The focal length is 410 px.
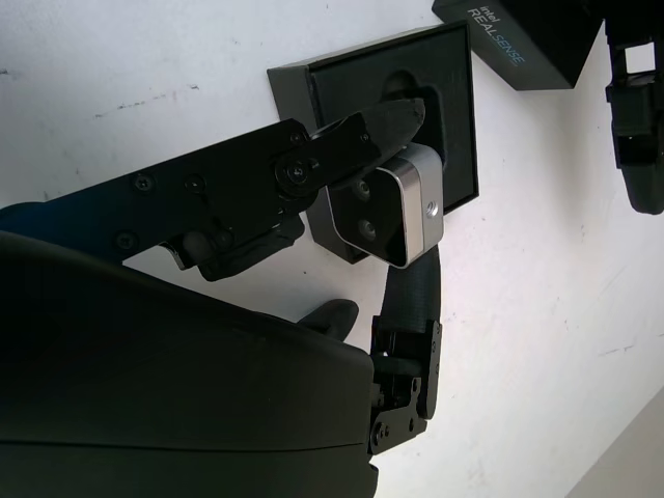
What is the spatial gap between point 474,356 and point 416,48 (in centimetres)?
25.4

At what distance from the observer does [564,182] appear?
0.334m

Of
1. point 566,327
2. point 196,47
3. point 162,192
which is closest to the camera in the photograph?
point 162,192

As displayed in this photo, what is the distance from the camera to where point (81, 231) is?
2.52 inches

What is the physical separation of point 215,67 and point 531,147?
0.231 m

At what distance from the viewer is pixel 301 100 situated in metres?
0.160

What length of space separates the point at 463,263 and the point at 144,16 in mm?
236

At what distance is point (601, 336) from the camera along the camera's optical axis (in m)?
0.476

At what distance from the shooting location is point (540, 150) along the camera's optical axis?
11.95 inches

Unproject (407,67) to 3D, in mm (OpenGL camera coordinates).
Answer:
(28, 77, -172)

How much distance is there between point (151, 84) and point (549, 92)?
263 millimetres

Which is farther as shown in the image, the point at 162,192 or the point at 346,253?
the point at 346,253

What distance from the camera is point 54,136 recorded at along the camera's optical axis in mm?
146

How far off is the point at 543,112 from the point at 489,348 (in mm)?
193

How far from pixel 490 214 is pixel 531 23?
4.99 inches

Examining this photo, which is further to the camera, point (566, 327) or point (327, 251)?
point (566, 327)

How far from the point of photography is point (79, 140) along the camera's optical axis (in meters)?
0.150

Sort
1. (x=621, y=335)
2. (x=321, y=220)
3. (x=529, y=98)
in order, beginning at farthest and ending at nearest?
(x=621, y=335), (x=529, y=98), (x=321, y=220)

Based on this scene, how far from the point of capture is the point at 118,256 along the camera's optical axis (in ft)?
0.223

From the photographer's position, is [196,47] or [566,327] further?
[566,327]

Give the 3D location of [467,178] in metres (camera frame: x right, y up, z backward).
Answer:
(0.066, 0.037, -0.212)

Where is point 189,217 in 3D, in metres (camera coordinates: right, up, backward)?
(-0.028, 0.006, -0.075)

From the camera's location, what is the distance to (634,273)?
0.470 meters
